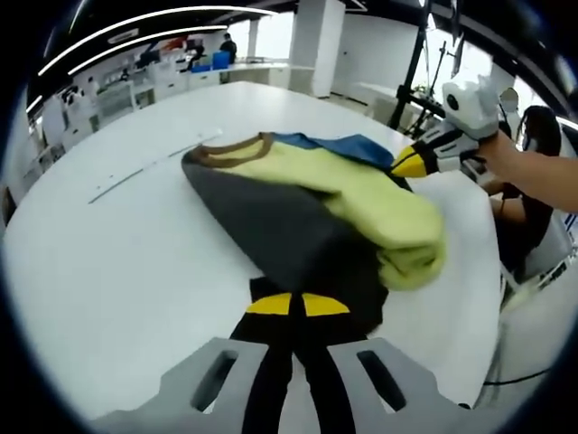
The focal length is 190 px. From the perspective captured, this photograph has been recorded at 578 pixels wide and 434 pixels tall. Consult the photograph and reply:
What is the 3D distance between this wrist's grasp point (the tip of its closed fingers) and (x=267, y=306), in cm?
3.4

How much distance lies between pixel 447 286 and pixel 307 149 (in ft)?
0.940

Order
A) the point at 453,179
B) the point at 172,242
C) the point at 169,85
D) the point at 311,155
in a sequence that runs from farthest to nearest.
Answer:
the point at 169,85
the point at 453,179
the point at 311,155
the point at 172,242

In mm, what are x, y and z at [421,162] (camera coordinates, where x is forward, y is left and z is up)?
(200, -157, 66)

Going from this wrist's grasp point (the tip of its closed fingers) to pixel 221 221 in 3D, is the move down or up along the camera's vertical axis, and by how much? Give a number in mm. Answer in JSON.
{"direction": "up", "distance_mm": 45}

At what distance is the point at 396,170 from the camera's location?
0.750ft

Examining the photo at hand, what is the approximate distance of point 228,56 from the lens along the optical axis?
1.654 meters

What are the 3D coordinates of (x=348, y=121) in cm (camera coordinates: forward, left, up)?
(46.6, -13.9, 25.1)

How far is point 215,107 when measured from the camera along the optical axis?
1.516 feet

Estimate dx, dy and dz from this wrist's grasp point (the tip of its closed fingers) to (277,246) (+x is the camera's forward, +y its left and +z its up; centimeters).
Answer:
(0.9, 1.1, 2.8)

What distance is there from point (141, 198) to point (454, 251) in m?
0.435

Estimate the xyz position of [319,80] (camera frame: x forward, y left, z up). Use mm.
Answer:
(3361, -477, 2835)

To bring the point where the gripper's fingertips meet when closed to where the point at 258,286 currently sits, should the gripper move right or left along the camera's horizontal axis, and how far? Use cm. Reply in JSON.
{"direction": "left", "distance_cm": 2.8}

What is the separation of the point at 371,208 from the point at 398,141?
1.278 feet

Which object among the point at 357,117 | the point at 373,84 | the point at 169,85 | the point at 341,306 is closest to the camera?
the point at 341,306

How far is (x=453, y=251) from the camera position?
0.646ft

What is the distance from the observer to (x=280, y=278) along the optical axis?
12.7 cm

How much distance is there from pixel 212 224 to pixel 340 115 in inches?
19.21

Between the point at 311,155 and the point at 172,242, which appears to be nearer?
the point at 172,242

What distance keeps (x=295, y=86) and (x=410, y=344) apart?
4434 mm

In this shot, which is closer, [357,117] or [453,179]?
[453,179]

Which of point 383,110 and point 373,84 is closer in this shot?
point 383,110

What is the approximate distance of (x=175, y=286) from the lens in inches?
5.31

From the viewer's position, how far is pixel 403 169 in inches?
8.64

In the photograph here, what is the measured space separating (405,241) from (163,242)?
0.225 meters

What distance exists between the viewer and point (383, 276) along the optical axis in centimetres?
15.2

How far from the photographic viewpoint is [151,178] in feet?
0.737
